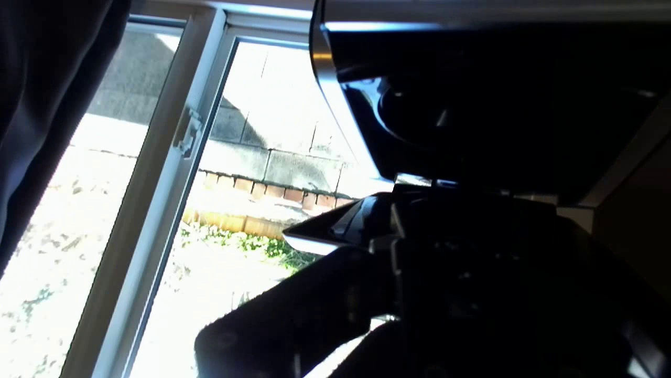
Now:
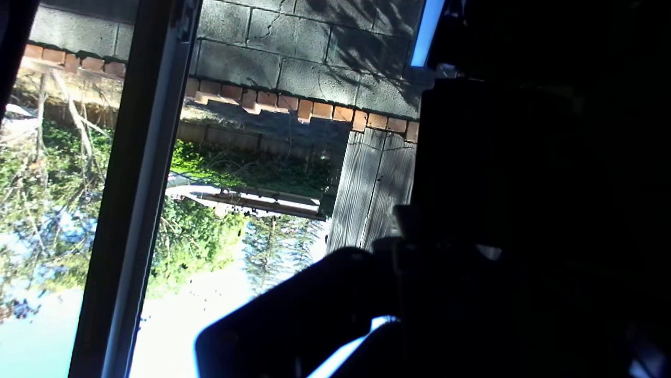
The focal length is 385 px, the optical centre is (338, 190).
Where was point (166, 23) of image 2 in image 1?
[170, 142]
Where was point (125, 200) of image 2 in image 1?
[107, 306]
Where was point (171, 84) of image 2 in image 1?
[172, 195]
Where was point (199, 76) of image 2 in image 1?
[266, 181]
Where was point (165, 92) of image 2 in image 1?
[165, 202]
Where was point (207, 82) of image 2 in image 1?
[272, 187]
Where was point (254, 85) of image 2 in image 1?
[314, 189]
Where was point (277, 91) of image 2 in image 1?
[336, 194]
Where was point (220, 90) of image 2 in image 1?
[283, 194]
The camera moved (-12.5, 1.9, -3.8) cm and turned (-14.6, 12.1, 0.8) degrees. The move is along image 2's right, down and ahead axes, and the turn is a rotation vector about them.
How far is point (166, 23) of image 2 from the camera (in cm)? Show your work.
Match in image 1: (170, 142)
Lens distortion: small
With the camera's turn undone = (170, 142) rotated by (14.6, -12.1, -0.8) degrees = (42, 26)
Parallax in x = 42 - 166 = -124 px
Pixels from centre = 42 - 338 = -296 px
Depth = (focal length * move right - pixels from centre * move ahead) / parallax = (385 * (-12.5) - (-296) * (-3.8)) / (-124) = (-4812.5 - 1124.8) / (-124) = -5937.3 / (-124) = 47.9 cm
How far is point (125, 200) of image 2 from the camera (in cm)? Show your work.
Match in image 1: (107, 306)
Lens distortion: small
With the camera's turn undone = (107, 306) rotated by (14.6, -12.1, -0.8) degrees = (-5, 219)
Parallax in x = -5 - 125 = -130 px
Pixels from centre = -5 - 338 = -343 px
Depth = (focal length * move right - pixels from centre * move ahead) / parallax = (385 * (-12.5) - (-343) * (-3.8)) / (-130) = (-4812.5 - 1303.4) / (-130) = -6115.9 / (-130) = 47.0 cm
